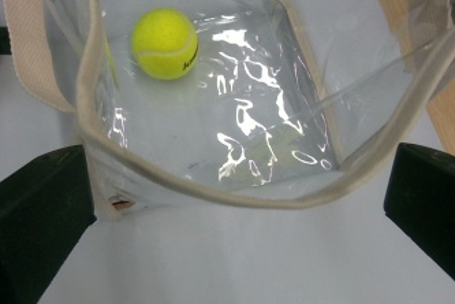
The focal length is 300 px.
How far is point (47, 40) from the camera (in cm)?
18.2
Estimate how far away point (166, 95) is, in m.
0.328
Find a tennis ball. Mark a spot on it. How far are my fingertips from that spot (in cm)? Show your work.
Where the fingertips would meet: at (240, 177), depth: about 11.2 cm
Tennis ball: at (163, 39), depth: about 27.4 cm
Ahead = object depth - fingertip depth = 27.4 - 11.2 = 16.2 cm
Right of the fingertips: about -5.8 cm
Down from the fingertips: about -11.8 cm
Straight-line distance = sqrt(ahead^2 + right^2 + down^2) = sqrt(16.2^2 + (-5.8)^2 + (-11.8)^2) = 20.9 cm
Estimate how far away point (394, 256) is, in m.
0.300
